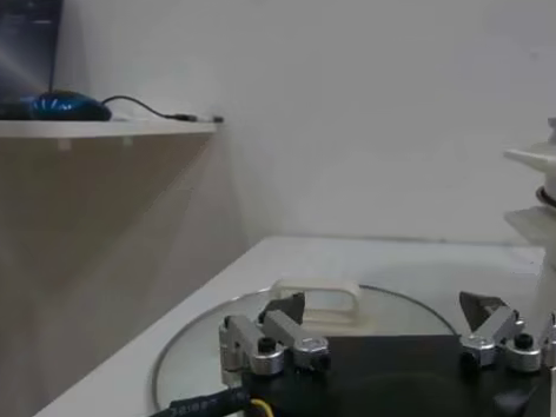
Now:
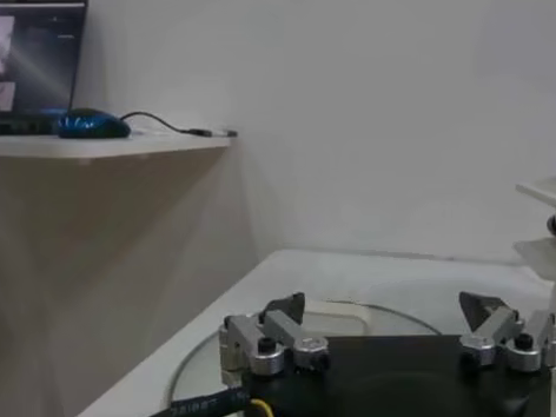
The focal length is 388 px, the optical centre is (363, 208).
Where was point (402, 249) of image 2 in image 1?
[393, 232]
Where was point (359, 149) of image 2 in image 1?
[348, 131]
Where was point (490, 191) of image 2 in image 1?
[481, 171]
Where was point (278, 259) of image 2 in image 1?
[268, 245]
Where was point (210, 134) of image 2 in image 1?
[195, 120]
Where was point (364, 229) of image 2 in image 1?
[355, 213]
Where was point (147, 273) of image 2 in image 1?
[136, 265]
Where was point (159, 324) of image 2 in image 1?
[150, 316]
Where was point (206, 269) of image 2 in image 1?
[196, 258]
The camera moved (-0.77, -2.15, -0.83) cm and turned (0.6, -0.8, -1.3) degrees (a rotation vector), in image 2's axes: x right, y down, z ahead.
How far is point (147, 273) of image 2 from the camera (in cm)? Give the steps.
Match in image 1: (136, 265)
Lens distortion: small
With the camera's turn undone = (136, 265) rotated by (-0.6, 0.8, 1.3) degrees = (142, 264)
Disparity in y = 264 - 273 = -9 px, too small to triangulate
Depth: about 80.1 cm
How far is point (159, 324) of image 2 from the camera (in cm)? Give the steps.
Match in image 1: (150, 316)
Lens distortion: small
With the camera's turn undone = (150, 316) rotated by (-0.6, 0.8, 1.3) degrees = (154, 315)
Disparity in y = 315 - 324 = -9 px, too small to triangulate
Depth: about 82.5 cm
